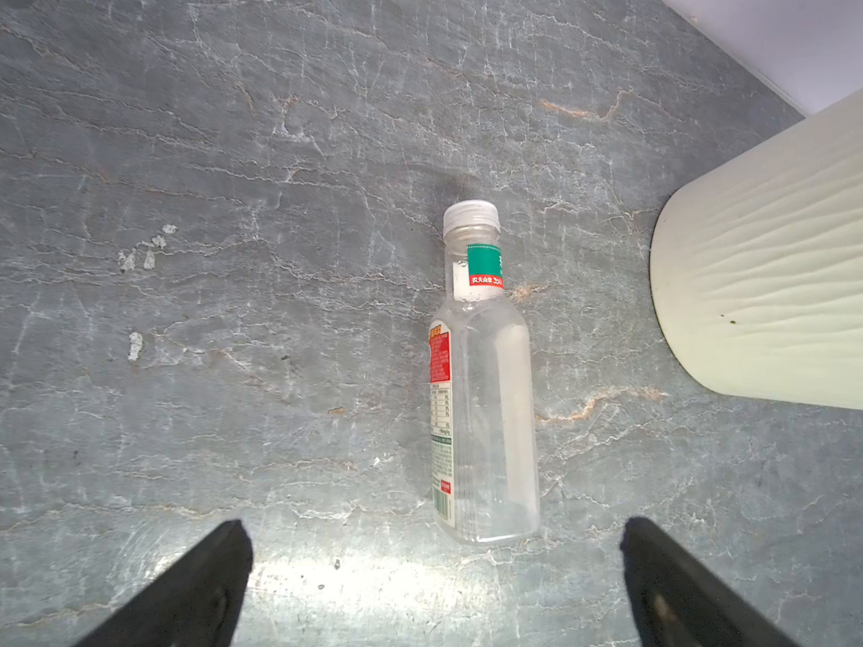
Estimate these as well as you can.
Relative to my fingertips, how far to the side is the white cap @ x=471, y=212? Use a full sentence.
To be in line with the white cap @ x=471, y=212, the fingertips should slide 32 mm right.
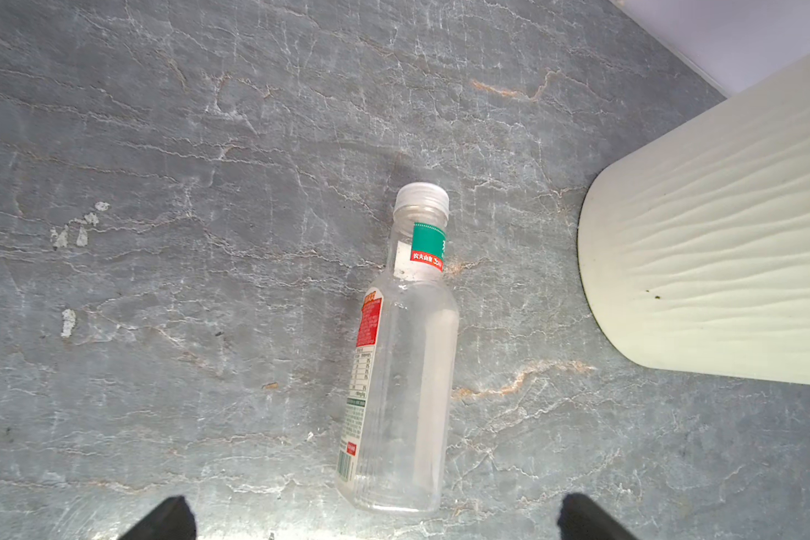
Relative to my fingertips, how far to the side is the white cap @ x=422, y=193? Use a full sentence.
To be in line with the white cap @ x=422, y=193, the fingertips should slide 42 mm right.
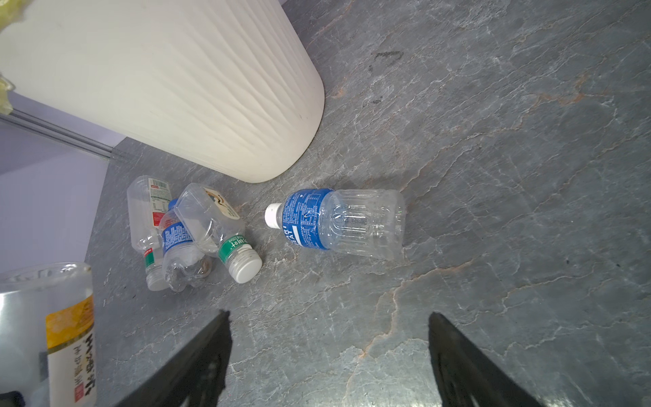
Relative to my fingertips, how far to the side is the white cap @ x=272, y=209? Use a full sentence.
To be in line with the white cap @ x=272, y=209, the fingertips should slide 67 mm left.
